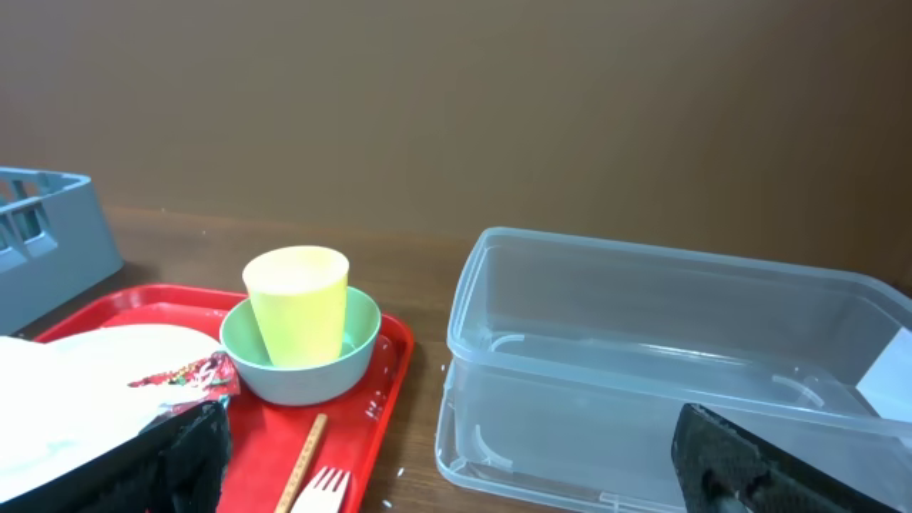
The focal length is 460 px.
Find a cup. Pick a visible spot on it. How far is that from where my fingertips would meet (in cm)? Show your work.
Where the fingertips would meet: at (450, 425), depth ≈ 9.5 cm
Cup: at (295, 277), depth ≈ 33.9 cm
Forward = object depth - fingertip depth = 33.9 - 9.5 = 24.4 cm
Right of the fingertips ≈ -11.4 cm
Down from the fingertips ≈ -1.9 cm
Distance = √(forward² + right² + down²) = √(24.4² + (-11.4)² + (-1.9)²) = 27.0 cm
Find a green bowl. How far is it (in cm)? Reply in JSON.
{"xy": [287, 385], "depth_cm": 31.8}
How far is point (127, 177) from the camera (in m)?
0.647
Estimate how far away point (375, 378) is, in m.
0.371
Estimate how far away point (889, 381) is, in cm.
32.8
